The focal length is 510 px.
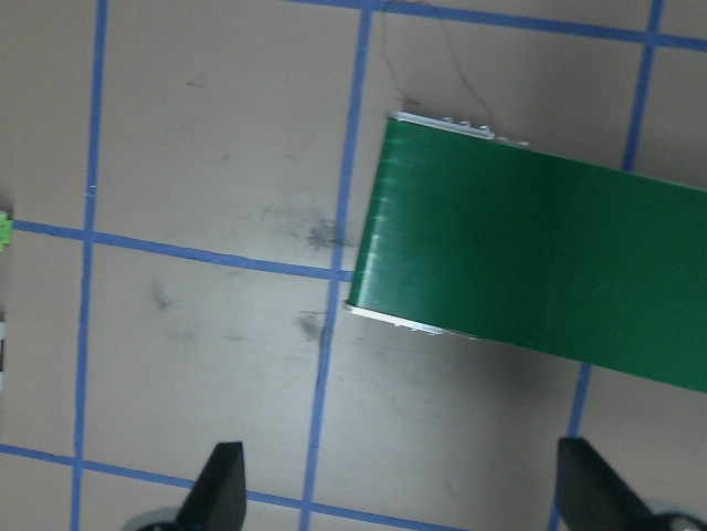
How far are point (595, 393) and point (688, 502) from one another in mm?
142

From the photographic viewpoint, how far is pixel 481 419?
0.490m

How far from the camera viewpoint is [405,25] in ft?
1.466

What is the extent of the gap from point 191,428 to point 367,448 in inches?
7.00

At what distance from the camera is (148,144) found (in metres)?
0.479

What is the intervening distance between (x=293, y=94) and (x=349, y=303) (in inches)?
7.85

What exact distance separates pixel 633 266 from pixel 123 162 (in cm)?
45.5

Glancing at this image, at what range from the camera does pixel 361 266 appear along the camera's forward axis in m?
0.403

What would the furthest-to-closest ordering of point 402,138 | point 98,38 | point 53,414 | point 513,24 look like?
point 53,414, point 98,38, point 513,24, point 402,138

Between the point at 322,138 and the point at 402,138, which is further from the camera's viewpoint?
the point at 322,138

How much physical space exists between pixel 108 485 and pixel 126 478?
0.85 inches

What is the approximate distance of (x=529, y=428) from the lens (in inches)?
19.17

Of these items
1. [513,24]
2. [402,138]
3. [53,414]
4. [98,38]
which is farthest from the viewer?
[53,414]

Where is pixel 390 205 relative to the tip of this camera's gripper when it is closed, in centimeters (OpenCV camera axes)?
(1.3, -10.4, 23.6)

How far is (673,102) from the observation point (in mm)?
438

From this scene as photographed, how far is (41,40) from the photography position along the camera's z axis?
1.555ft

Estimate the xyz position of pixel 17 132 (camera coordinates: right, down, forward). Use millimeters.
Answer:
(-327, -127, 487)

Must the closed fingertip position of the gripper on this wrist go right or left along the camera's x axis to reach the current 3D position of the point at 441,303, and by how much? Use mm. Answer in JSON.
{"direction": "right", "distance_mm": 53}

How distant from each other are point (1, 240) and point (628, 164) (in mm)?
591

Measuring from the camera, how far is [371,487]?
0.508 m

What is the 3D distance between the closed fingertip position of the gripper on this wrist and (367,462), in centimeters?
37.1

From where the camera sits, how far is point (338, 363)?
49.3 cm

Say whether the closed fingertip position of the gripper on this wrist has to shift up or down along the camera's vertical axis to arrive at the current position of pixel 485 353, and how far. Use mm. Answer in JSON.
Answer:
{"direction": "down", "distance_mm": 25}

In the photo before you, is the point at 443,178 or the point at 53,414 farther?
the point at 53,414

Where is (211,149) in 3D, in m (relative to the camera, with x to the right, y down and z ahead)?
(-0.136, -0.107, 0.475)

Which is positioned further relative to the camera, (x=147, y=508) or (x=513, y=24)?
(x=147, y=508)

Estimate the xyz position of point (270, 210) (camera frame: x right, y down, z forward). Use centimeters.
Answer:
(-8.3, -5.0, 47.8)
